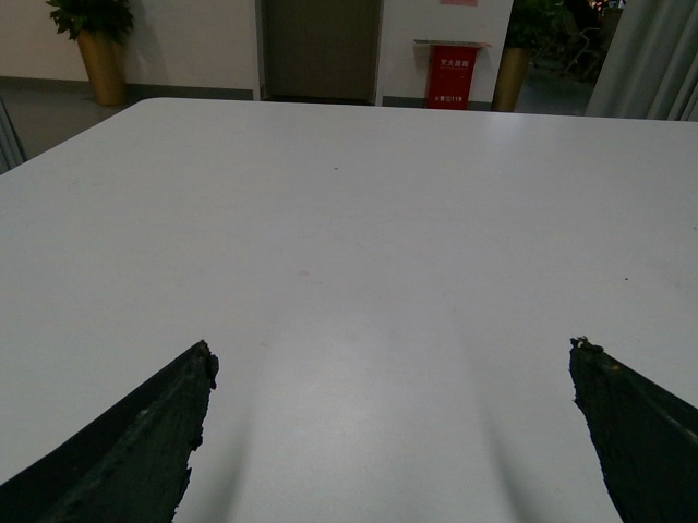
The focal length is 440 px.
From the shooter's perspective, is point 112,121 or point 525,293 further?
point 112,121

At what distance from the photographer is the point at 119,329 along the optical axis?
219 millimetres

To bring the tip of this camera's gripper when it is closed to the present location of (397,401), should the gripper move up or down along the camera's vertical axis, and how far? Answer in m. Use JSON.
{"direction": "down", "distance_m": 0.037}

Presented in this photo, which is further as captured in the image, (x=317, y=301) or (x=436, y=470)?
(x=317, y=301)

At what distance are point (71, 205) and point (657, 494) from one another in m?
0.384

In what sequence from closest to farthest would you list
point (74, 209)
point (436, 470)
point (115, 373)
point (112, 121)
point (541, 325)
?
point (436, 470)
point (115, 373)
point (541, 325)
point (74, 209)
point (112, 121)

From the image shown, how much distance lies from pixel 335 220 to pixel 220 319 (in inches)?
5.21

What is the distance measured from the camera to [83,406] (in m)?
0.180

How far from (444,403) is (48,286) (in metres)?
0.227

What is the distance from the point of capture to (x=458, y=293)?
258 mm

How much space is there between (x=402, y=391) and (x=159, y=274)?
162mm

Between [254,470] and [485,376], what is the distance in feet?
0.364

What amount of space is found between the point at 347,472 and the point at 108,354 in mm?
126

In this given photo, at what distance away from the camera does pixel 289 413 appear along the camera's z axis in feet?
0.594

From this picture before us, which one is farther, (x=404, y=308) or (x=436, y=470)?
(x=404, y=308)

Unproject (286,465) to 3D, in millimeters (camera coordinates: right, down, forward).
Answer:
(-23, 74, 162)

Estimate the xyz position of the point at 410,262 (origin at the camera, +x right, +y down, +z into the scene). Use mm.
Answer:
(41, -4, 285)

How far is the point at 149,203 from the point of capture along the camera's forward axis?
342 mm

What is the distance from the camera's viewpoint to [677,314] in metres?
0.252

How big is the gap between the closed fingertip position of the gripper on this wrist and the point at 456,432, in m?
0.095

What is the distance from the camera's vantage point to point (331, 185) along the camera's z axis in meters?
0.389

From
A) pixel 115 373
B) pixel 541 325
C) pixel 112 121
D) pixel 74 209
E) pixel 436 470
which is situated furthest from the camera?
pixel 112 121

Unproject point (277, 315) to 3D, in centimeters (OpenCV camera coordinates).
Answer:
(-3.8, 2.6, 23.4)

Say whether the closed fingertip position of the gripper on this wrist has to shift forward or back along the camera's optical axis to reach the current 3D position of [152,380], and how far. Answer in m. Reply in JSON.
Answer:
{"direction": "back", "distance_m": 0.019}

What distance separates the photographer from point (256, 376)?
19.8cm

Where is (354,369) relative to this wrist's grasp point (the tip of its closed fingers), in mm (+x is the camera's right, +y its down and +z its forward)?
(-6, 26, 102)

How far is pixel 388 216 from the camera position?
34.0cm
